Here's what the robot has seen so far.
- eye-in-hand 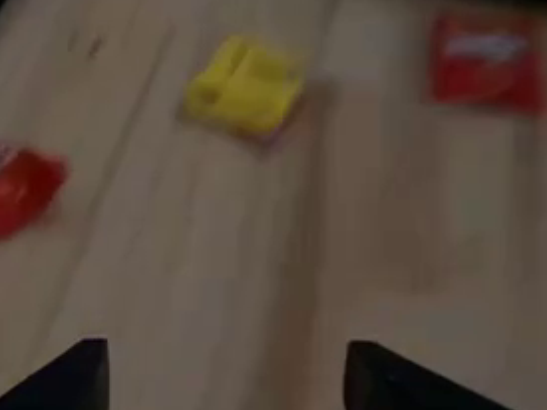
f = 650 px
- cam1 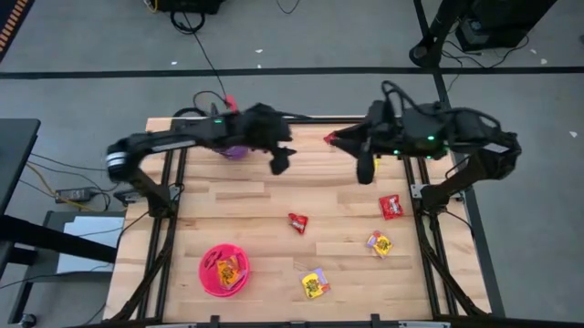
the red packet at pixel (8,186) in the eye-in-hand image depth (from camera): 0.376 m.
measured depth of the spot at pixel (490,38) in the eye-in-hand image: 0.499 m.
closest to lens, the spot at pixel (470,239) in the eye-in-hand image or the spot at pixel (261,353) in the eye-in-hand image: The spot at pixel (261,353) in the eye-in-hand image.
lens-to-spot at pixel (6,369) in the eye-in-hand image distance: 0.332 m.
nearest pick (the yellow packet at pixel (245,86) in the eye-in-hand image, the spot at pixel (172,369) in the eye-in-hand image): The spot at pixel (172,369) in the eye-in-hand image.
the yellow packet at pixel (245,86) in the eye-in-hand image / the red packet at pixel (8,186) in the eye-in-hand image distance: 0.173 m.
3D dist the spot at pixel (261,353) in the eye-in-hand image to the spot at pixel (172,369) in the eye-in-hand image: 0.051 m.
